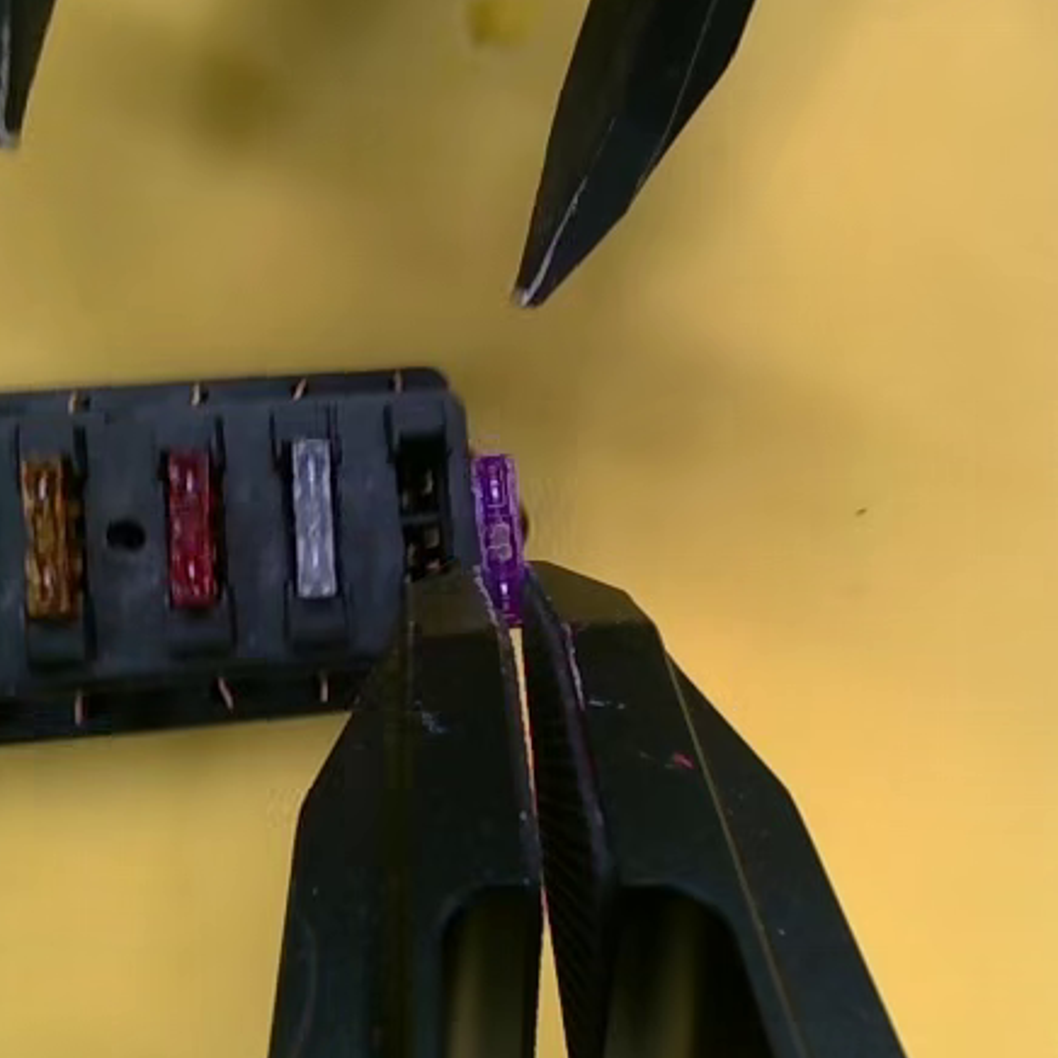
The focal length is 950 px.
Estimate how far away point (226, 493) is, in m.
0.130
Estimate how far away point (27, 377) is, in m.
0.146
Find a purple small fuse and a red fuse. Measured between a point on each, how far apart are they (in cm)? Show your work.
Purple small fuse: pixel (496, 481), depth ≈ 13.2 cm
Red fuse: pixel (192, 503), depth ≈ 12.7 cm
Gap in the image plane ≈ 4.1 cm
Depth gap = 13.2 − 12.7 = 0.5 cm
Straight-line distance = √(gap in the image plane² + depth gap²) = √(4.1² + 0.5²) = 4.1 cm
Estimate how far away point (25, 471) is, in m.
0.125
